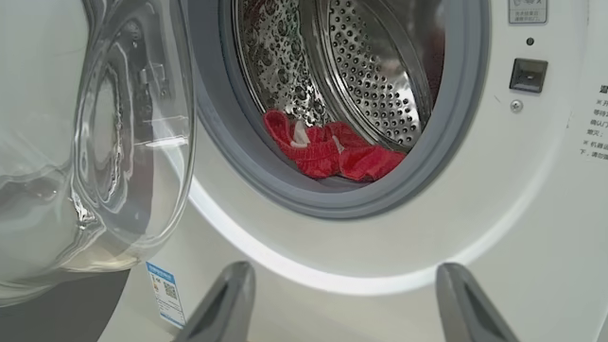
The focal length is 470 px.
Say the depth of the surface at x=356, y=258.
Depth: 46.2 cm.
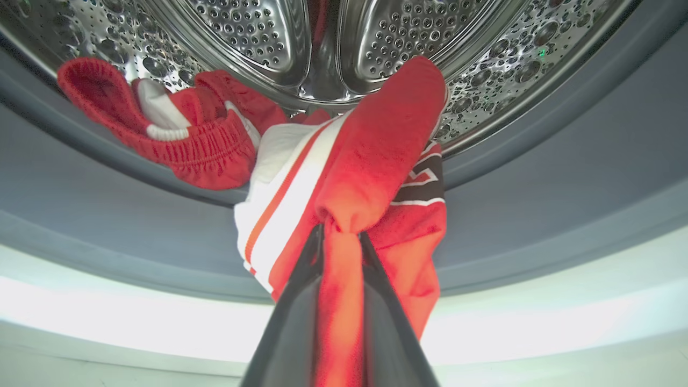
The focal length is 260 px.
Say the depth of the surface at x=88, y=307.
Depth: 14.7 cm.
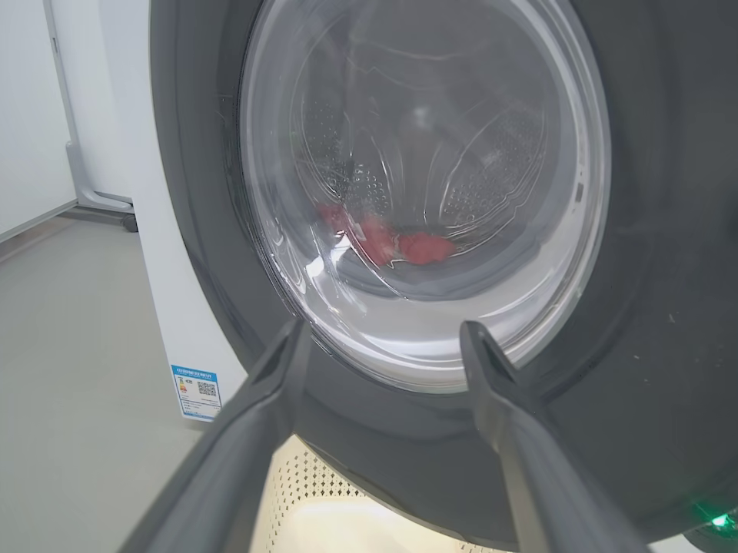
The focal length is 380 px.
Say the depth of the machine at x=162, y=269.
Depth: 43.7 cm.
